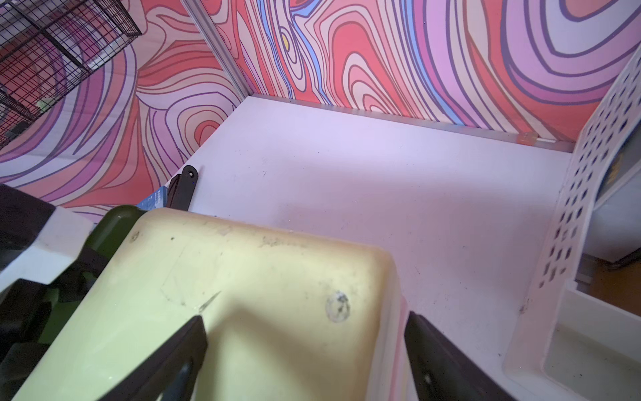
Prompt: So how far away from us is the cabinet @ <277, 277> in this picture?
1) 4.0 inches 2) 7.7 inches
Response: 1)

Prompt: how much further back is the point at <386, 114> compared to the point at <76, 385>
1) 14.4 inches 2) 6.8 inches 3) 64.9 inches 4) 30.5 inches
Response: 1)

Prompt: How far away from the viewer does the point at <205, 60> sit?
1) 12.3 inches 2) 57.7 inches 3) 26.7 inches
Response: 3)

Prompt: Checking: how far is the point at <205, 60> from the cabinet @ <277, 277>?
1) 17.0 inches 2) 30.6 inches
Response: 2)

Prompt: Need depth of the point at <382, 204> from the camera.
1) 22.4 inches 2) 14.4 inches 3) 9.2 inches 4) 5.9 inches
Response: 2)

